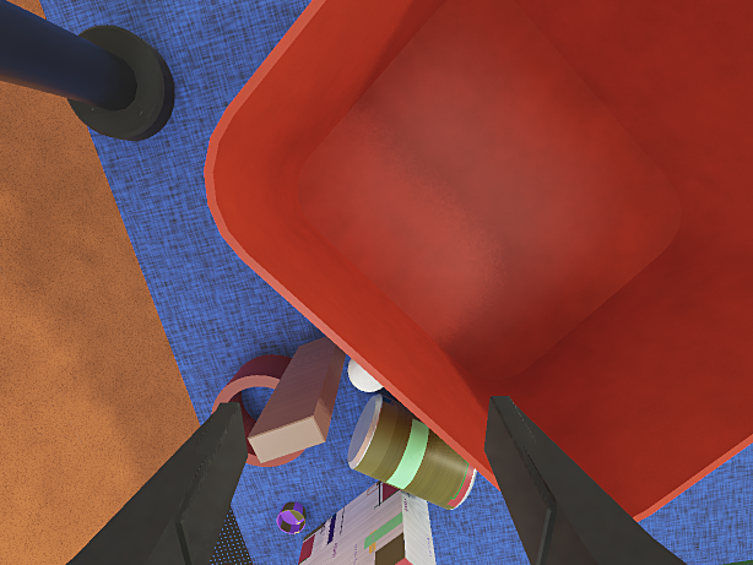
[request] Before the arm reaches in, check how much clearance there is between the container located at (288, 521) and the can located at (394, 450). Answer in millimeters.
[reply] about 109 millimetres
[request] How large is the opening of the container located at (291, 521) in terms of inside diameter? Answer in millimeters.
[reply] about 31 millimetres
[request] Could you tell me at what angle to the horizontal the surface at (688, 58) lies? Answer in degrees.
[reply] about 90 deg
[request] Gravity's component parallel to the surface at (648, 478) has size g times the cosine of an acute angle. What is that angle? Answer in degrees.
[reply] about 0 deg
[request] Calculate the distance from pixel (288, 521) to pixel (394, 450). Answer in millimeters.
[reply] about 202 millimetres
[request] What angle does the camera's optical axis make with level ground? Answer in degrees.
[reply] about 77 deg
